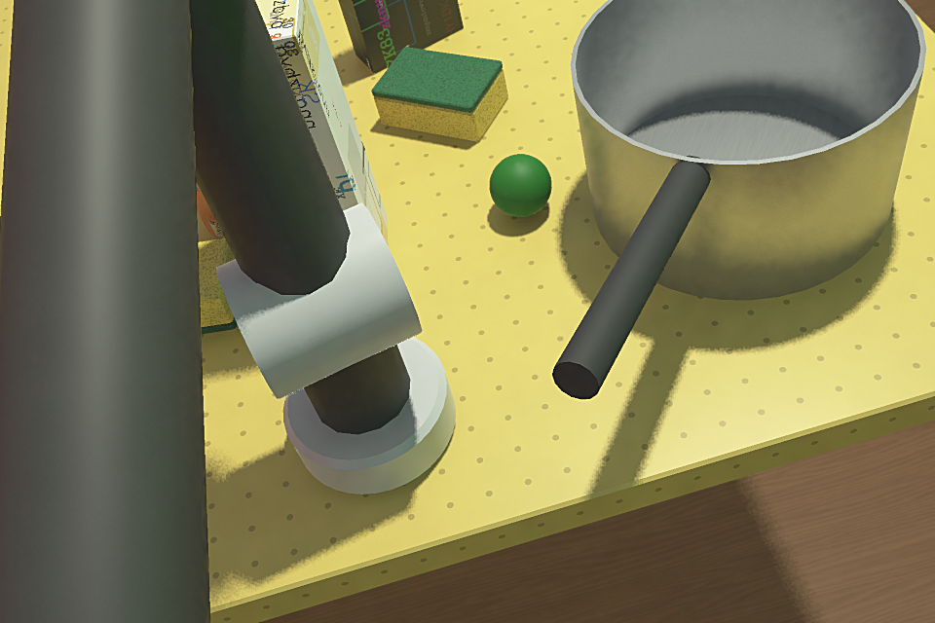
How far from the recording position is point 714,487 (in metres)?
1.54

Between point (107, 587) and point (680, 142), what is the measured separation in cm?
55.6

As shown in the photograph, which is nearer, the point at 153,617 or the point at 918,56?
the point at 153,617

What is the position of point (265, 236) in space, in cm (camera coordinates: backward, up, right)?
(-45.9, 3.5, -9.2)

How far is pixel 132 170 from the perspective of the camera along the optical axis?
0.29 metres

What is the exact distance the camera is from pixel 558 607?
1.47 m

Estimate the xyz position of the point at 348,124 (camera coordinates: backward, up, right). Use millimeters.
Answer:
(-629, 118, -75)

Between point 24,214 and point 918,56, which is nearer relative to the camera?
point 24,214

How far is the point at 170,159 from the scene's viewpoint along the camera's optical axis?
0.30 meters

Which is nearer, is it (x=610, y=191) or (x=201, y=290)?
(x=610, y=191)

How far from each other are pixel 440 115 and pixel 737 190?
27.6 centimetres

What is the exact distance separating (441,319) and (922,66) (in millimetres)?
316

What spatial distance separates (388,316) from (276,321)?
0.178 feet

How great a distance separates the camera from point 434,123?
75.7 cm

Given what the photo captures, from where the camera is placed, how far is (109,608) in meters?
0.24

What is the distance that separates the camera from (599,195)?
631mm

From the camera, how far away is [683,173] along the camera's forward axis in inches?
20.77
